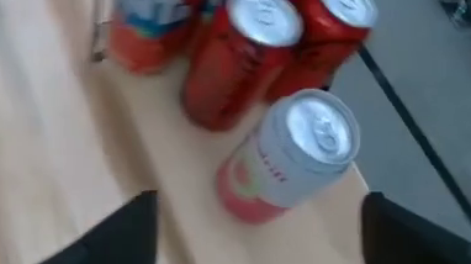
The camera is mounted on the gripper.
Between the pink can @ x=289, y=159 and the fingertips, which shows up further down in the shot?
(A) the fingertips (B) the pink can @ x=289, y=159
A
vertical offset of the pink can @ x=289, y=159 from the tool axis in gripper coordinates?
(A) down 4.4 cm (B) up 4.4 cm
A
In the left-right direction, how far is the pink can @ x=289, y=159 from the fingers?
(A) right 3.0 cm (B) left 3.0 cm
A
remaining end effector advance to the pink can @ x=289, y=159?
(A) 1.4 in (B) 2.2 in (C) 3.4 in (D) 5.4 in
D
